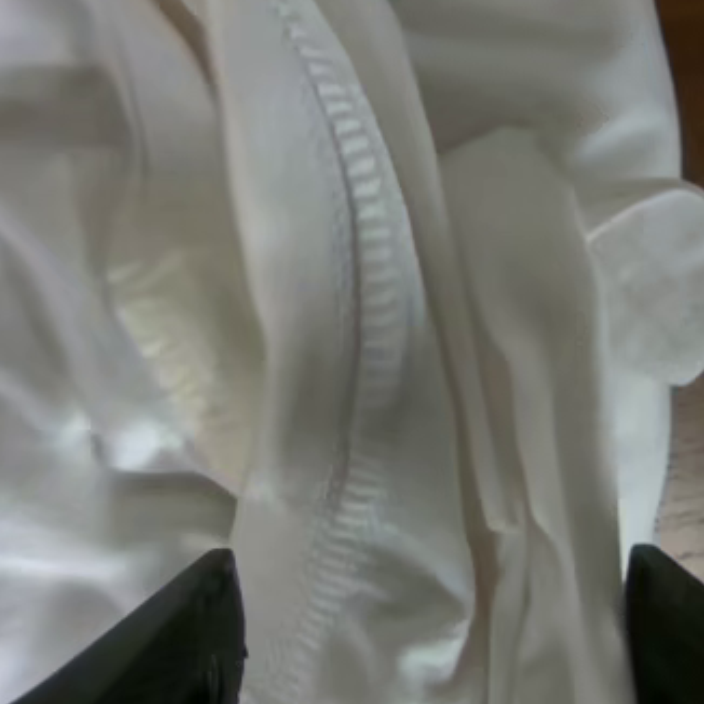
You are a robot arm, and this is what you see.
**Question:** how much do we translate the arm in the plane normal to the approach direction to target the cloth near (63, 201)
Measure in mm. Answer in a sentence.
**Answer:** The alignment correction needed for the cloth near (63, 201) in the gripper's frame is 76 mm to the left and 34 mm up.

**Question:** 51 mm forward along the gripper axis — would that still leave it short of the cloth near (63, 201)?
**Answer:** yes

